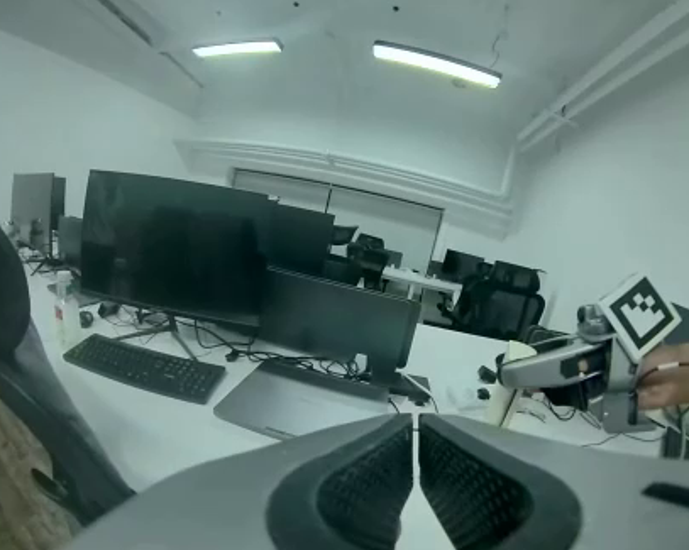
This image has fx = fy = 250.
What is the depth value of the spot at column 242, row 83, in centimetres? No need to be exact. Estimated at 353 centimetres.
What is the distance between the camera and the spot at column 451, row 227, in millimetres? The depth is 3377 millimetres.
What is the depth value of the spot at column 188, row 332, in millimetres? I'd estimate 813 millimetres.
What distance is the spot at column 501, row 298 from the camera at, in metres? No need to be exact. Looks like 1.44 metres.
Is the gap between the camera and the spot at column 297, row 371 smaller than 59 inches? Yes
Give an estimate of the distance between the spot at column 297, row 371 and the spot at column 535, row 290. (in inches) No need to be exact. Approximately 58 inches.
